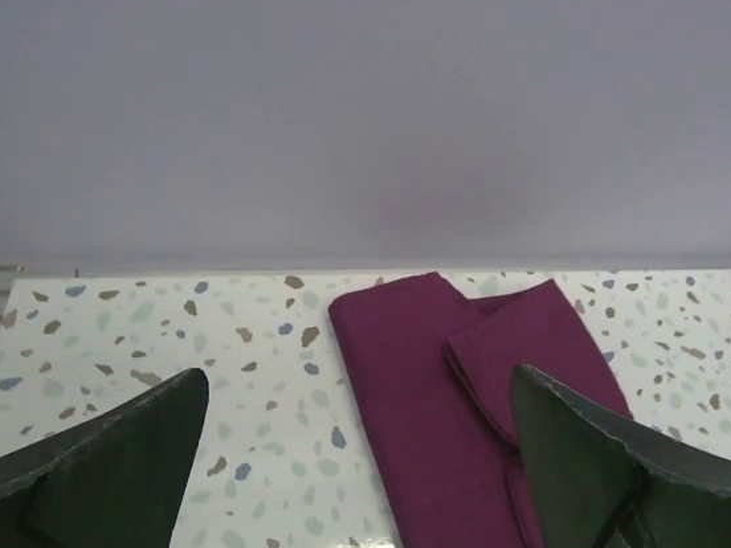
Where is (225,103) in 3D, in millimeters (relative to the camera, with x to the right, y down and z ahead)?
(-105, -129, 398)

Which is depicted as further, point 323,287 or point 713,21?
point 323,287

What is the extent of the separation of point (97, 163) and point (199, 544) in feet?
1.063

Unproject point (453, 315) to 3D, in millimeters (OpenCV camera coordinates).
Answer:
(94, 45, 544)

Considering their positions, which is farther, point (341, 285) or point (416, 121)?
point (341, 285)

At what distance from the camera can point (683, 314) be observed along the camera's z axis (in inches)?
24.26

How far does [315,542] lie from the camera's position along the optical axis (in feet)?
1.405

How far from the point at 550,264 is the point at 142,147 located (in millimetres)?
467

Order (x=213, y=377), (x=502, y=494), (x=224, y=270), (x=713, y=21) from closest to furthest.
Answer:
1. (x=713, y=21)
2. (x=502, y=494)
3. (x=213, y=377)
4. (x=224, y=270)

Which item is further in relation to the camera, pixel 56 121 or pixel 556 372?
pixel 556 372

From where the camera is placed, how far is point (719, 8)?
1.198ft

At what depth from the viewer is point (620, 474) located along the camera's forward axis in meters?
0.079

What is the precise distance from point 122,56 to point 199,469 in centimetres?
33.1

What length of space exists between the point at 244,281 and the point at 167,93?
226 millimetres

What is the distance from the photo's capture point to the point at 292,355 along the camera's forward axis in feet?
1.708

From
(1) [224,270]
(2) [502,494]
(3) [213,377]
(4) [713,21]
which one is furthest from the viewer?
(1) [224,270]

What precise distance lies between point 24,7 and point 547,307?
495 mm

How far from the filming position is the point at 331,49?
0.367 metres

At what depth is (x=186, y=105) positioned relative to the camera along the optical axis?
15.59 inches

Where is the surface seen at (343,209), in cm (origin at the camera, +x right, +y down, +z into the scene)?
(-2.1, -6.3, 51.7)

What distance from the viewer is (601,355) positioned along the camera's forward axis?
1.700 ft

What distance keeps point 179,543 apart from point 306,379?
0.175m

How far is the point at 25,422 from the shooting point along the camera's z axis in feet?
1.486
